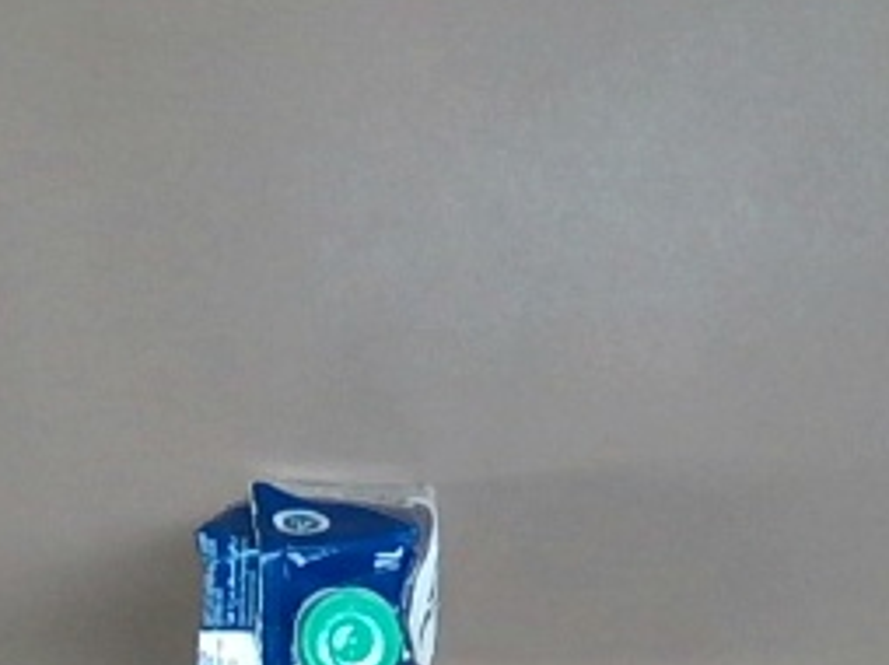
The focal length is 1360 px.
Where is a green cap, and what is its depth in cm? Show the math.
Location: (344, 628)
Opposite edges: (299, 647), (400, 647)
Apparent span = 400 - 299 = 101 px
Actual span: about 3.0 cm
Depth = focal length * actual span / apparent span = 1360 * 3.0 / 101 = 40.4 cm
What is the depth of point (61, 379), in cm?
60.4
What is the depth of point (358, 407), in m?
0.60
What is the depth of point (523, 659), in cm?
61.5
